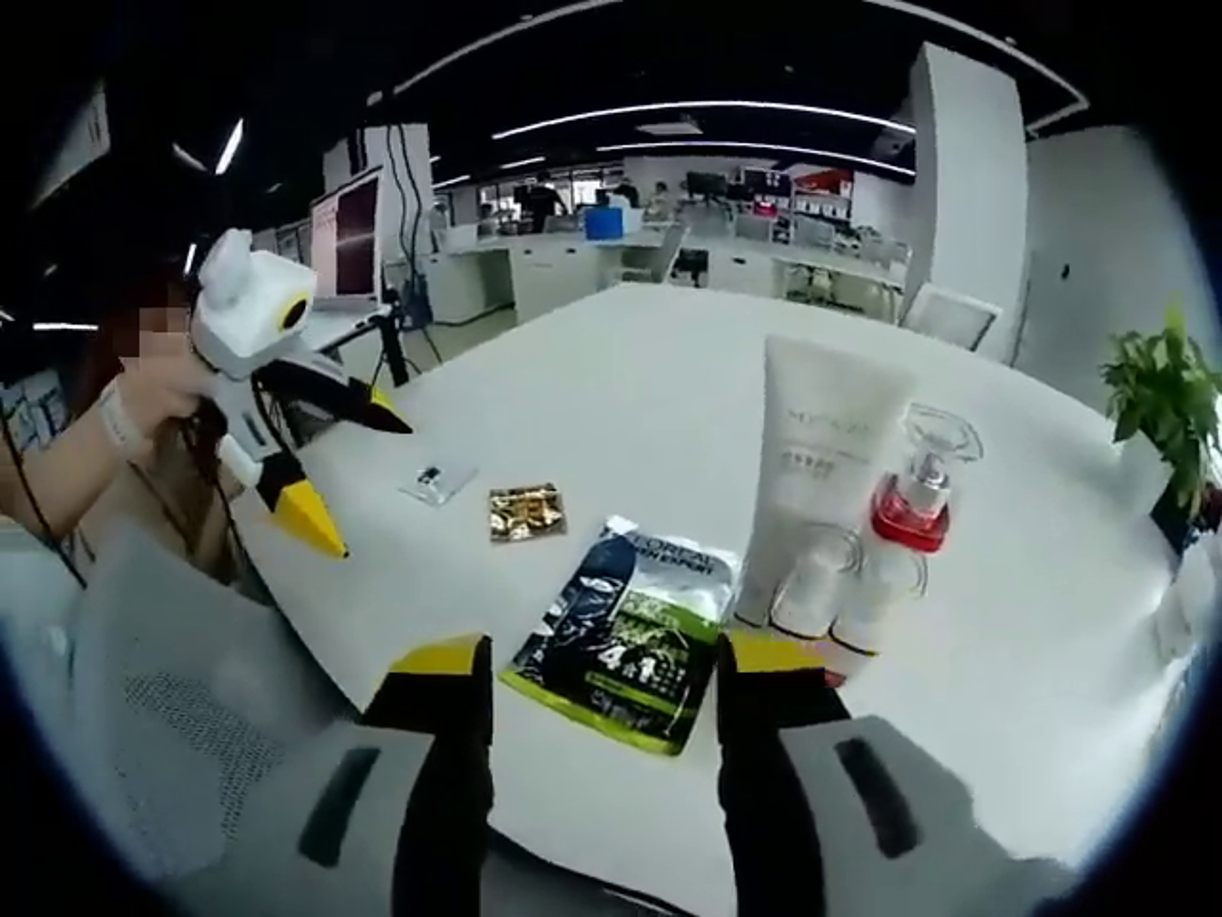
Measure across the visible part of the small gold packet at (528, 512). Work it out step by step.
Physical size ≈ 6.4 cm
Opposite edges: (490, 517), (562, 509)
Size in the image = √((562 - 490)² + (517 - 509)²) = 72 px
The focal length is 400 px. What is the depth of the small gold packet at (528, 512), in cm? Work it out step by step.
Distance = focal length × physical size / size in the image = 400 × 6.4 / 72 = 35.6 cm
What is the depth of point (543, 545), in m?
0.31
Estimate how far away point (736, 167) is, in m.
3.94
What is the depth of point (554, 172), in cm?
459.5
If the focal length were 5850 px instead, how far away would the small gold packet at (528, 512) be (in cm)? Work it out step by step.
Distance = focal length × physical size / size in the image = 5850 × 6.4 / 72 = 520.0 cm
